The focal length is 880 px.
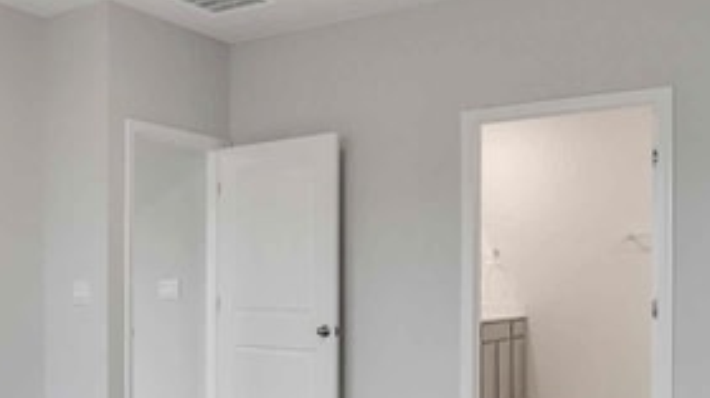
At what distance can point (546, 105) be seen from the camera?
15.4 ft

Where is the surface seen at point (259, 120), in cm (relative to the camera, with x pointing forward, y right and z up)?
(548, -59, 48)

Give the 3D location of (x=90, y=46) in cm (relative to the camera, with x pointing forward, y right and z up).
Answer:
(464, -142, 82)

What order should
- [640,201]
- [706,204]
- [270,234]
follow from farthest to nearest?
1. [640,201]
2. [270,234]
3. [706,204]

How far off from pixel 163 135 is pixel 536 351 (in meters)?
4.52

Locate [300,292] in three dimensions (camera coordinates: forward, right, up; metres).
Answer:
(5.06, -0.32, -0.54)

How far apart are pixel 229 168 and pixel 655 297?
2.40m

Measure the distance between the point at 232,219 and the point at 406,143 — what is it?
3.71ft

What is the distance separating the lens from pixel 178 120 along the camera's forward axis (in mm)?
5103

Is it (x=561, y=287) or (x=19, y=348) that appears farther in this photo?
(x=561, y=287)

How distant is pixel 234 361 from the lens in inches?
207

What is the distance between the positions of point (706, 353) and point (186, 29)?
316 cm

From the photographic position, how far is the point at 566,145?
324 inches

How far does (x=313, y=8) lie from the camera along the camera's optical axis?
4969mm

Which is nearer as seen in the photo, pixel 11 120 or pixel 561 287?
pixel 11 120

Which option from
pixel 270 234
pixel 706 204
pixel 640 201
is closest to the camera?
pixel 706 204

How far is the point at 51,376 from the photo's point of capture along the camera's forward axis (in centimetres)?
462

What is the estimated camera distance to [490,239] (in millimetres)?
8460

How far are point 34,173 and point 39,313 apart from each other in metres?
0.77

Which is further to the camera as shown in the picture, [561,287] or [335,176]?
[561,287]

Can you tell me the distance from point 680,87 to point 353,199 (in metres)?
1.69

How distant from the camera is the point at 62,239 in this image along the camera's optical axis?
15.3 ft

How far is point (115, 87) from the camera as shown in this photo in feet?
15.2
